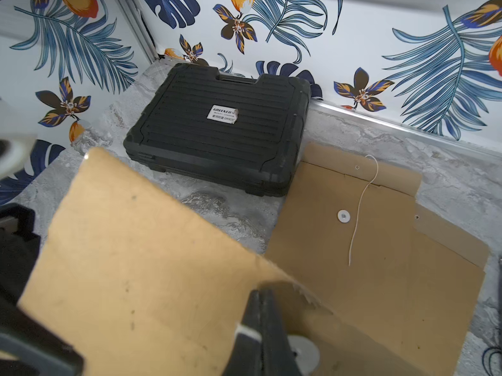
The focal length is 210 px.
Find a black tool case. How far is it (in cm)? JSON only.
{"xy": [225, 126], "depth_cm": 45.5}
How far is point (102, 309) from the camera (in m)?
0.095
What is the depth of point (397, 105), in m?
0.517
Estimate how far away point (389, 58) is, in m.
0.445
